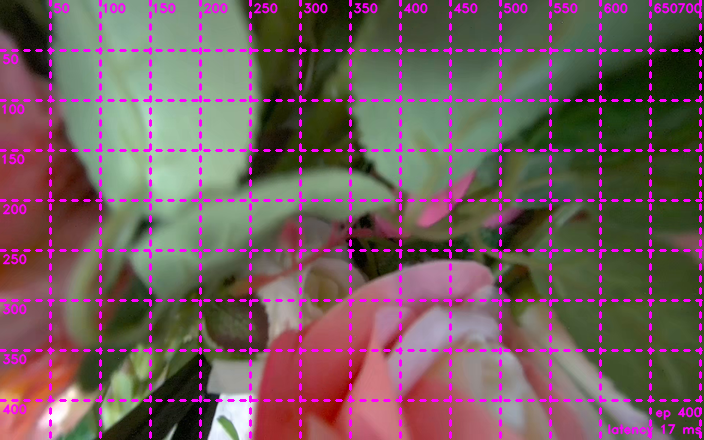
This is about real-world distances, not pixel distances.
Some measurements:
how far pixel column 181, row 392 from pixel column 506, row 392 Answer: 91 millimetres
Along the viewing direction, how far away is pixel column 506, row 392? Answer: 66 millimetres
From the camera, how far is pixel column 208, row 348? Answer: 80 millimetres
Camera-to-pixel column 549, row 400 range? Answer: 73 millimetres
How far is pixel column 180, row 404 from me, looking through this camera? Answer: 71 millimetres
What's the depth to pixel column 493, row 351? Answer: 70 millimetres
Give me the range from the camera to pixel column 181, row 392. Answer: 72 millimetres
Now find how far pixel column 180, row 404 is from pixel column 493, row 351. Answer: 91 millimetres
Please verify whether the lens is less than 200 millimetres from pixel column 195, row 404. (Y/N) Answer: Y
